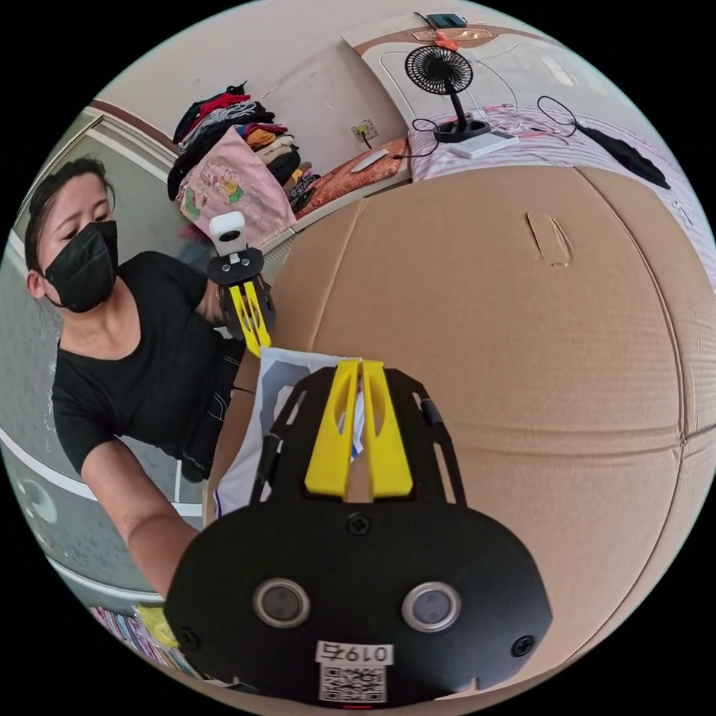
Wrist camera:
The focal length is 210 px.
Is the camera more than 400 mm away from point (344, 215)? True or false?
true
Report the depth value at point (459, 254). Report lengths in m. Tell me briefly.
From the lens, point (459, 254) is about 0.327 m away.
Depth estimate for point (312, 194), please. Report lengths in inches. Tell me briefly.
Seen from the camera, point (312, 194) lies at a depth of 45.1 in.
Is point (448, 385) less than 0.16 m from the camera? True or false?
false
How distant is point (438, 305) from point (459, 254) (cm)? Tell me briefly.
The real-world distance between point (459, 254) and point (438, 305) is approximately 11.9 cm.
